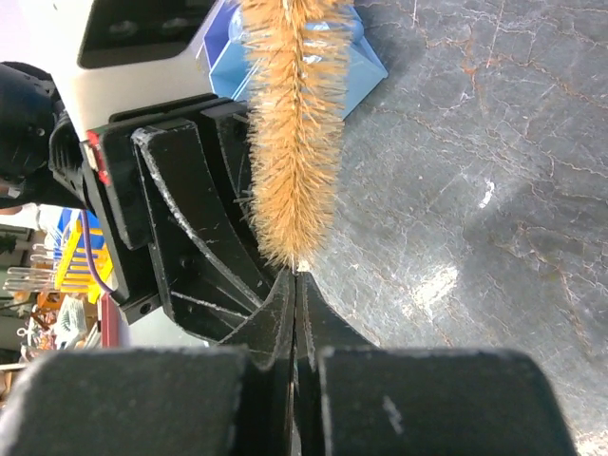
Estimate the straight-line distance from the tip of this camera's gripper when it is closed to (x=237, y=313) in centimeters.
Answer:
3.4

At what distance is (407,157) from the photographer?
312 mm

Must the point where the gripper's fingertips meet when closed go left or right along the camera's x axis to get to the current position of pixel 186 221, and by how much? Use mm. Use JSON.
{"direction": "left", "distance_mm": 41}

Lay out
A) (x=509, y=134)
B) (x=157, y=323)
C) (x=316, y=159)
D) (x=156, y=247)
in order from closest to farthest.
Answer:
(x=316, y=159)
(x=156, y=247)
(x=509, y=134)
(x=157, y=323)

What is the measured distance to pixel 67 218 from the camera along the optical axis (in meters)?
0.991

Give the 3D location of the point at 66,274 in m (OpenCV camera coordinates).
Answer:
(-0.569, 0.109, 0.886)

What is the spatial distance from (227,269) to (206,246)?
12mm

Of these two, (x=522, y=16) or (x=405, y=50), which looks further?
(x=405, y=50)

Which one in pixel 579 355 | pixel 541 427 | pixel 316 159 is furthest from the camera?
pixel 579 355

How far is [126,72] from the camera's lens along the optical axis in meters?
0.144

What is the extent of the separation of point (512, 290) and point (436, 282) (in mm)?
53

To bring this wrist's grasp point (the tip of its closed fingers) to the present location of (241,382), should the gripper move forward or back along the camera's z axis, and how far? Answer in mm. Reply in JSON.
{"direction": "back", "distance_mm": 109}

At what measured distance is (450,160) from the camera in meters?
0.282

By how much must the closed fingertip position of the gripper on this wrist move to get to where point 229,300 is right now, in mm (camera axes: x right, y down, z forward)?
(-31, 11, 18)

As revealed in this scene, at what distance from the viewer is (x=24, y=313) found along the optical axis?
10.405 ft

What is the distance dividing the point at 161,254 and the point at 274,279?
4.8 cm

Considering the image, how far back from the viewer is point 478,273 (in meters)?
0.256

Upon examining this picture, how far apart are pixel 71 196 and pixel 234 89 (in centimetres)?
26.7

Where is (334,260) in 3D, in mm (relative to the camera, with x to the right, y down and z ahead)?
(31, 31, 358)

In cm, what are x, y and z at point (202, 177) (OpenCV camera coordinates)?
(-3.8, -2.0, 14.2)

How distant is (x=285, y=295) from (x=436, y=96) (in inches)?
9.91

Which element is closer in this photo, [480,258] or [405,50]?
[480,258]

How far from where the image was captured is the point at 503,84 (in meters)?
0.260

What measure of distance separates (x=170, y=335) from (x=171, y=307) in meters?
0.471

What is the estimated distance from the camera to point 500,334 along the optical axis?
0.791 feet

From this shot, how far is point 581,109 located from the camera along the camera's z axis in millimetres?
223

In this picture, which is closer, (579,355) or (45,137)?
(45,137)
